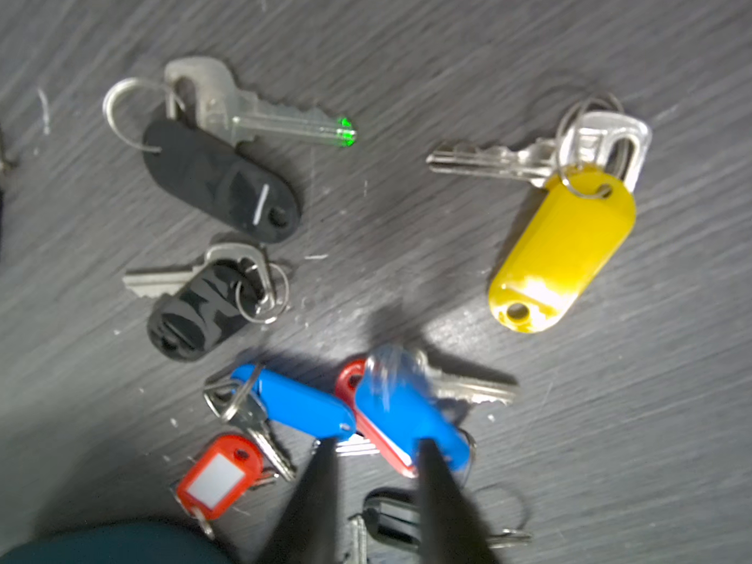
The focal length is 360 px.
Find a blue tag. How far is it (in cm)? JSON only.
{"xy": [300, 408], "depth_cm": 13.1}
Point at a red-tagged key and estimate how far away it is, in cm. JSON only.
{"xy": [225, 472], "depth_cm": 15.2}
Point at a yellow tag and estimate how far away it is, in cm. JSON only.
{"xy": [577, 229], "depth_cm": 9.6}
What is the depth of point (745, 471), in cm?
12.5
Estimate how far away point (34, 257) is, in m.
0.131
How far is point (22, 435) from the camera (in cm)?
16.8
